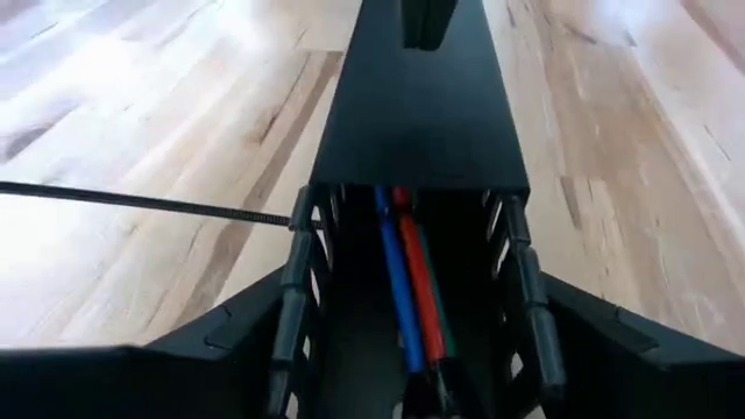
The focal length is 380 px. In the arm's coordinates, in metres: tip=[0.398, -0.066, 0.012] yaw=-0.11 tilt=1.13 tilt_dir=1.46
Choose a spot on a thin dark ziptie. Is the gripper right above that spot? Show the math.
Thin dark ziptie: at (12, 187)
Where the gripper would land: (410, 279)
Gap right in the image ~ -0.175 m
Gap up in the image ~ 0.062 m
Image right, in the arm's axes = (cos(yaw), sin(yaw)) = (cos(-0.11), sin(-0.11)) = (0.994, -0.110)
Image up, in the arm's axes = (-sin(yaw), cos(yaw)) = (0.110, 0.994)
Move = gap right * image right + gap up * image up = -0.175 * (0.994, -0.110) + 0.062 * (0.110, 0.994) = (-0.167, 0.081) m
Target = tip + move = (0.398, -0.066) + (-0.167, 0.081) = (0.231, 0.015) m
Length of the move = sqrt((-0.167)**2 + 0.081**2) = 0.186 m
Lined up (within 0.02 m)? 0.186 >= 0.02, so no
